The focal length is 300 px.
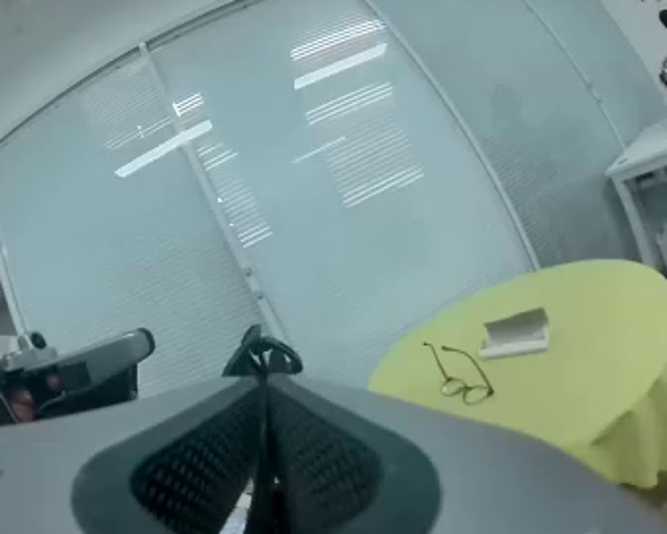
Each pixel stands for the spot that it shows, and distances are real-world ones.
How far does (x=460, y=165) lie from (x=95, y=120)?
1633 millimetres

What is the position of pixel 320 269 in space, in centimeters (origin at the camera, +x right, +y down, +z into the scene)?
(-4.6, 1.2, 110.8)

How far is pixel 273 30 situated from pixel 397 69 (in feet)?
1.958

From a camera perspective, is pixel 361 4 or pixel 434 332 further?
pixel 361 4

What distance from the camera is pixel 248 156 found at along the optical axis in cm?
106.3

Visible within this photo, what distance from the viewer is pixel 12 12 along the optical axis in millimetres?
761

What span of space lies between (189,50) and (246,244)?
37.75 inches

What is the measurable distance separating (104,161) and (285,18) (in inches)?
42.49

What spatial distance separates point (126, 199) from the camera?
96.6 cm

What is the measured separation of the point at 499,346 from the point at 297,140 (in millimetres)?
955

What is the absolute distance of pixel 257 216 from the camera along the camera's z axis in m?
1.068

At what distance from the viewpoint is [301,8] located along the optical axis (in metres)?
1.118

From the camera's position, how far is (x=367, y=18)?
3.844 ft

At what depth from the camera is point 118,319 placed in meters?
0.953

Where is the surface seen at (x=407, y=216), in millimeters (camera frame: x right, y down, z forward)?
(291, -191, 1173)

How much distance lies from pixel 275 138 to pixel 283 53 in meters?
0.429

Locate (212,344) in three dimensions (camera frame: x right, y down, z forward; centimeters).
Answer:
(-43.1, 29.7, 102.1)

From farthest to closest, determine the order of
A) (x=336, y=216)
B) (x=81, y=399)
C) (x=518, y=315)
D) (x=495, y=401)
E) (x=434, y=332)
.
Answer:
(x=336, y=216)
(x=434, y=332)
(x=518, y=315)
(x=495, y=401)
(x=81, y=399)

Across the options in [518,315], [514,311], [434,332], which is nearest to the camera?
[518,315]

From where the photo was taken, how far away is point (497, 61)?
4.175ft

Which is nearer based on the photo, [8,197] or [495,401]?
[495,401]

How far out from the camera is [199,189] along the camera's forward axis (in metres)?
1.020

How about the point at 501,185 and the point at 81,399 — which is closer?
the point at 81,399
